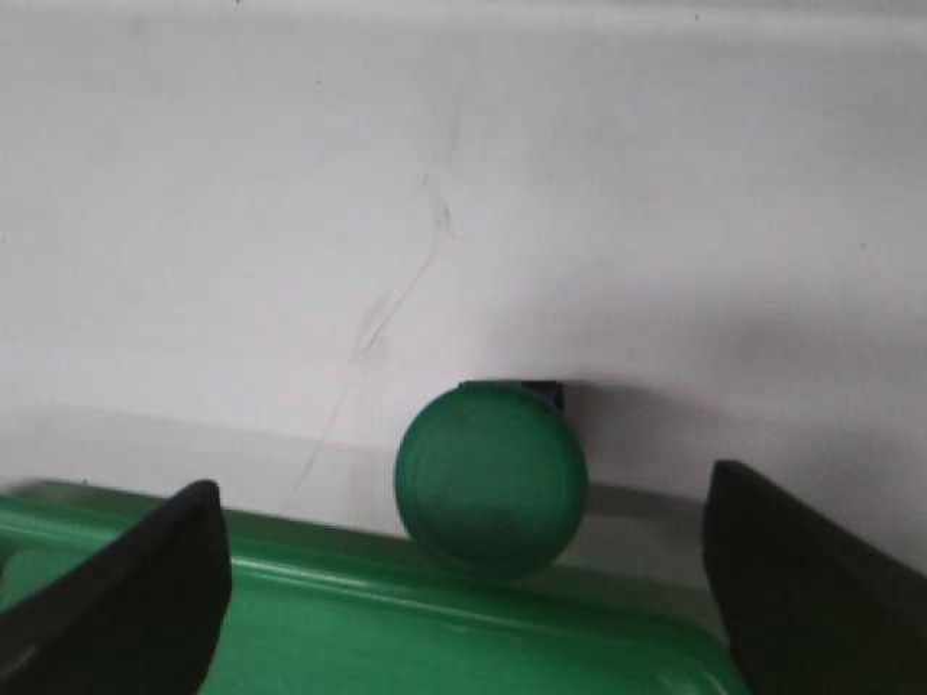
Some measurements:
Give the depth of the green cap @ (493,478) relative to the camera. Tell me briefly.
Around 0.142m.
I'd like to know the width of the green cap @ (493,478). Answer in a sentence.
I'd put it at 0.039m.
